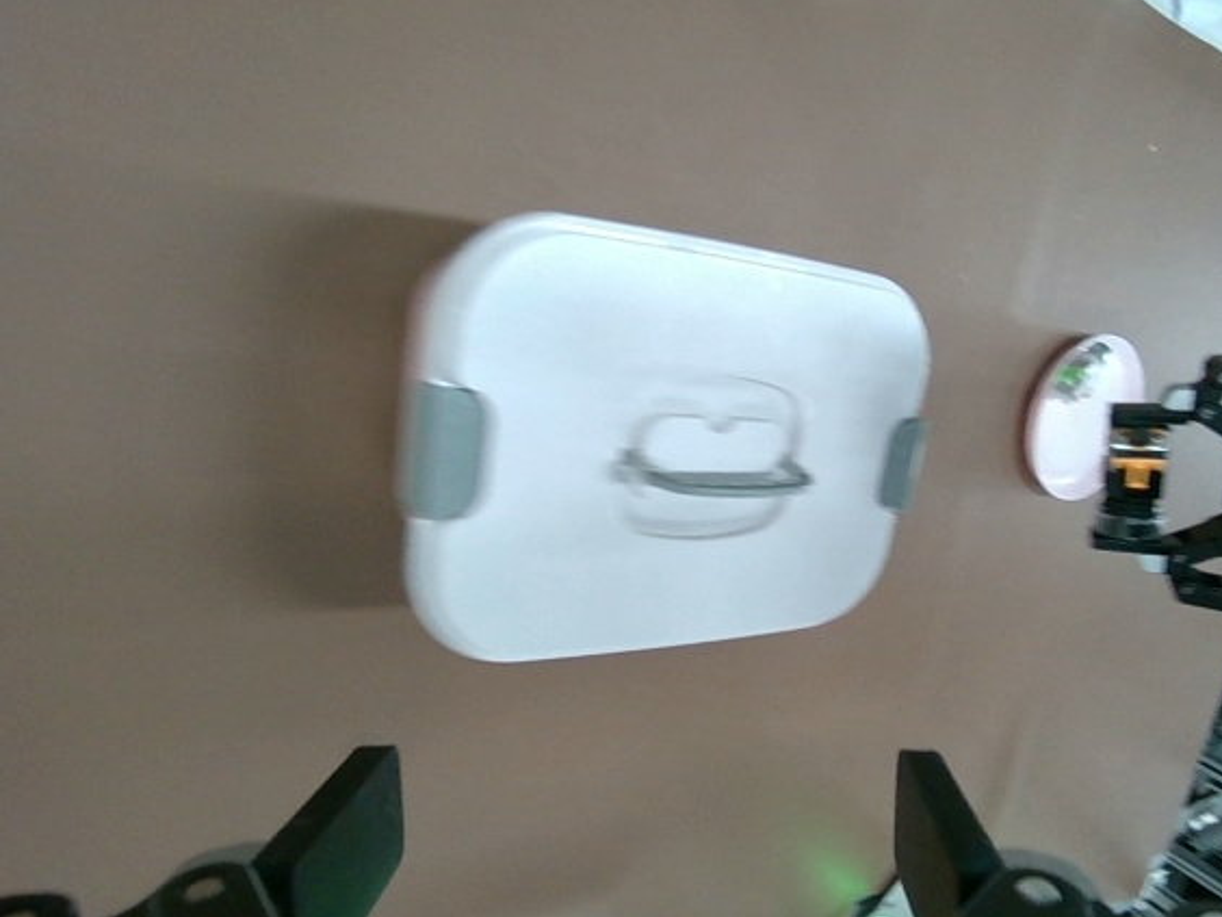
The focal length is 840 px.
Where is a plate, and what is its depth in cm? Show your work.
Location: (1095, 371)
Edges: (1043, 489), (1115, 336)
Size in pixels = √((1115 − 1043)² + (489 − 336)²) = 169 px
True size ≈ 17.8 cm
Distance = focal length × true size ÷ size in pixels = 840 × 17.8 ÷ 169 = 88.5 cm
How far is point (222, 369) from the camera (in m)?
0.476
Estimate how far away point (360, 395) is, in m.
0.520
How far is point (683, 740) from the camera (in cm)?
74.4
